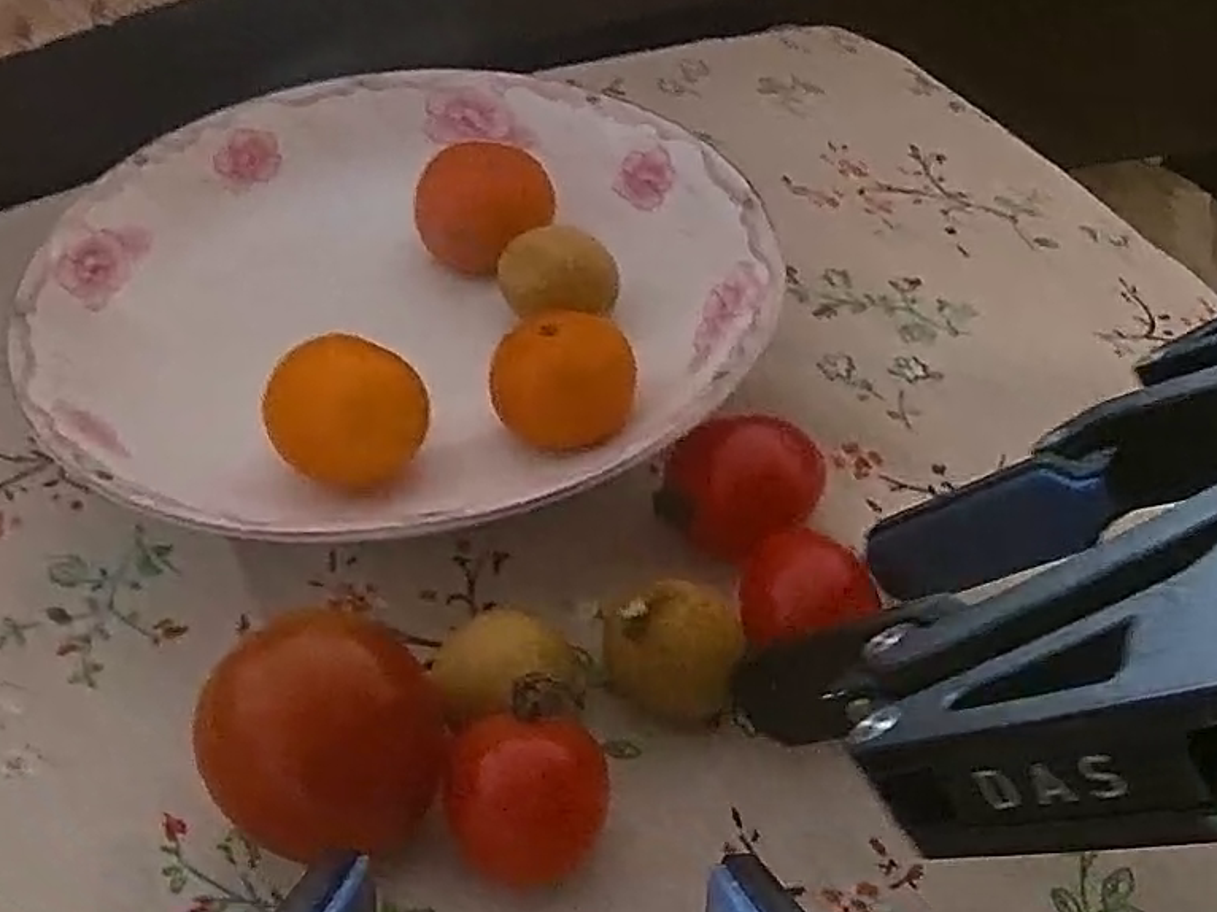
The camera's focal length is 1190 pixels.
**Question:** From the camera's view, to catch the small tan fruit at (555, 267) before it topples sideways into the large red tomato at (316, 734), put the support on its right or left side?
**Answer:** Left

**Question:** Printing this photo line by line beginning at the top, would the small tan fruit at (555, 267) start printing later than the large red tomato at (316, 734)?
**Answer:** No

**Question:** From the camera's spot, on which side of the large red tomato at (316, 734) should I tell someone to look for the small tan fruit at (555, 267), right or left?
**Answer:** Right

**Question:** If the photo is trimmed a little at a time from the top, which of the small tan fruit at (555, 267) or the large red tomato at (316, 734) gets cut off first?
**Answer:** The small tan fruit

